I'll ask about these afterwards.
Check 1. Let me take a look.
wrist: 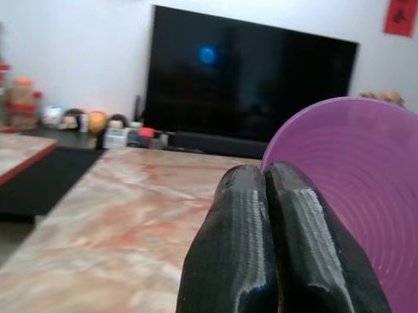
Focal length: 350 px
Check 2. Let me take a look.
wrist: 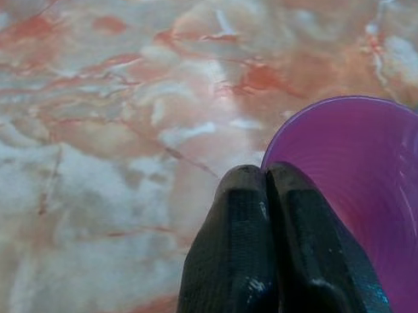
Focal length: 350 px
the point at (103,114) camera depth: 9.2 inches
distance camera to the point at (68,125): 9.0 inches
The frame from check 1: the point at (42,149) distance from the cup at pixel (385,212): 36.6 inches
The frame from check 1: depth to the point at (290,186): 3.0 inches
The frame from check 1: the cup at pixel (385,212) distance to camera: 5.5 inches
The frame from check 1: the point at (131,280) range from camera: 17.5 inches
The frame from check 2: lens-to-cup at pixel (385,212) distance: 5.6 inches
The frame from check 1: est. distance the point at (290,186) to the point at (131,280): 16.2 inches
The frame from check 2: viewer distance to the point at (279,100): 9.7 inches
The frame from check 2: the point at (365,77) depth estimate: 10.3 inches
